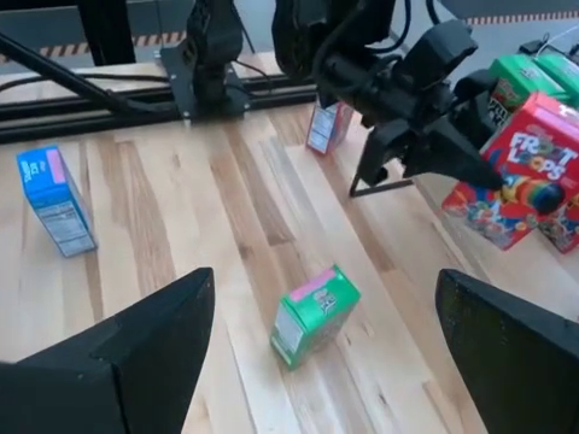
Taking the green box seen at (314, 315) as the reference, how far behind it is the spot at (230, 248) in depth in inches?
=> 6.9 in.
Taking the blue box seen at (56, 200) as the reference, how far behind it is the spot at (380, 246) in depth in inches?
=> 5.9 in.
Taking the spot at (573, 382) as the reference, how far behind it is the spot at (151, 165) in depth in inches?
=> 22.0 in.
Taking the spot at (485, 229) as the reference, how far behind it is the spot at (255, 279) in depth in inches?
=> 6.2 in.
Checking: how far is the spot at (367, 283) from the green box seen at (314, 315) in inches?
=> 7.4 in.
